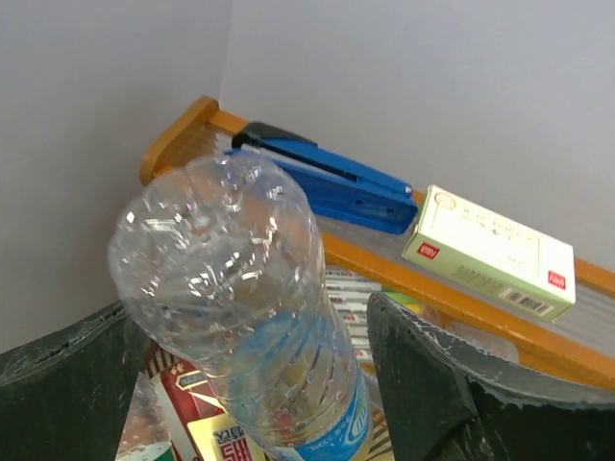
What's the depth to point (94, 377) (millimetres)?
99 millimetres

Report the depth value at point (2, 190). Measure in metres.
0.287 metres

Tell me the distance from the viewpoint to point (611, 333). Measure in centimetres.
35.6 centimetres

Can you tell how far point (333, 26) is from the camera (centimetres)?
36.9 centimetres

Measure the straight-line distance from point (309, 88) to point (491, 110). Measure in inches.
6.6 inches

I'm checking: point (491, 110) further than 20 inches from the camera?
no

